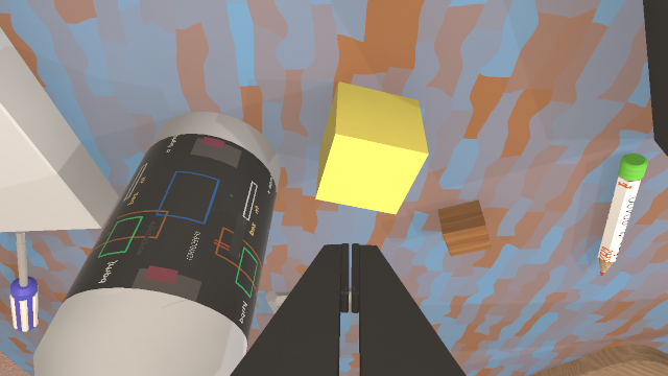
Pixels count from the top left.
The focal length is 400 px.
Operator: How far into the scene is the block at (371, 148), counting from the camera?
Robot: 13.8 cm.
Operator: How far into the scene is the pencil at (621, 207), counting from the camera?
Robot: 18.8 cm.
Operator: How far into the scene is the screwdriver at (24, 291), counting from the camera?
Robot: 26.0 cm.
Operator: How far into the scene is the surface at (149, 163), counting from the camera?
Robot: 15.1 cm.
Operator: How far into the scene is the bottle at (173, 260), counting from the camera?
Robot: 11.9 cm.
